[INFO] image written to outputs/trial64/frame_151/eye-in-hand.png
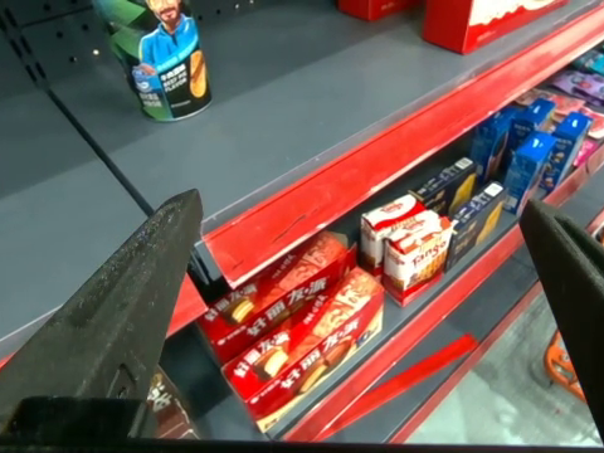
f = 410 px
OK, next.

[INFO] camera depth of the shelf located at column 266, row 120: 0.341 metres
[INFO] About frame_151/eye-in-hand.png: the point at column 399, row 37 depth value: 0.432 metres
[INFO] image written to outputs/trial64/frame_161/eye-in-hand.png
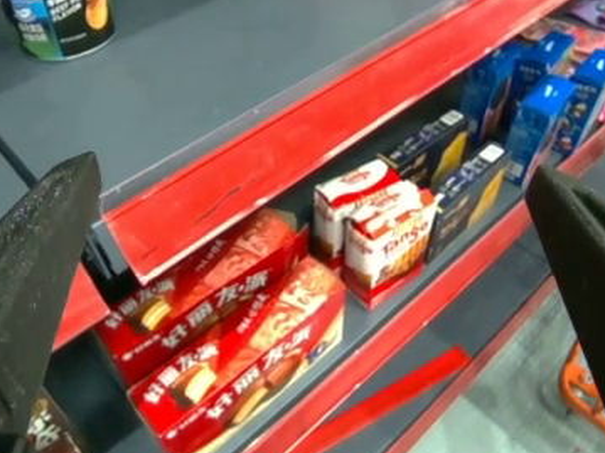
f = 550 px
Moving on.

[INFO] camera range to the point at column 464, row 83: 0.874 metres
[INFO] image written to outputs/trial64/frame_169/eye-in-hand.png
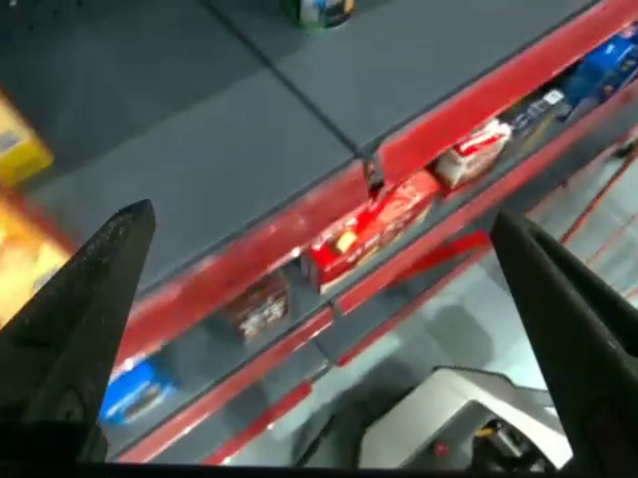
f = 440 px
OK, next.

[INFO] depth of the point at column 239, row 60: 0.375 metres
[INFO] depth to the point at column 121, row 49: 0.368 metres
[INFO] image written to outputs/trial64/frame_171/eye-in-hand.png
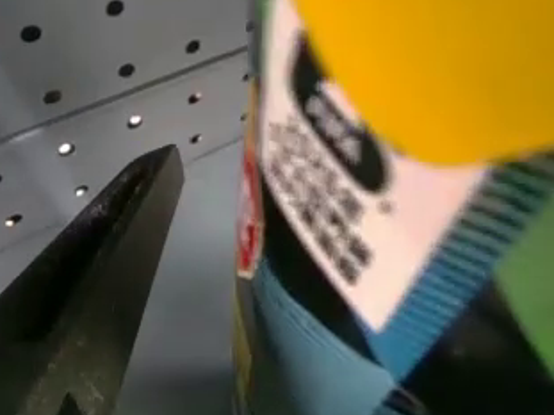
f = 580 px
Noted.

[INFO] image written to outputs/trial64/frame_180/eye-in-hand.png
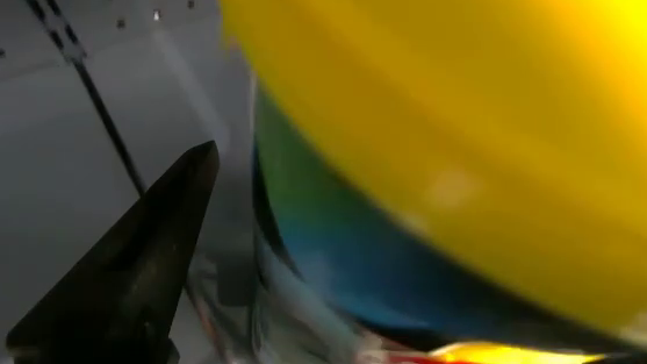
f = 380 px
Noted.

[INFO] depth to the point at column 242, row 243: 0.212 metres
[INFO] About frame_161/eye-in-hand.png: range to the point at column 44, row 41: 0.318 metres
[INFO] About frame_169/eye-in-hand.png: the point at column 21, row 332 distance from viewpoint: 0.076 metres
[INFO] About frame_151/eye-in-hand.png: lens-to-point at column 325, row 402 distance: 0.585 metres
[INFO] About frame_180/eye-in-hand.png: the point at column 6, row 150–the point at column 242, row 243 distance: 0.129 metres
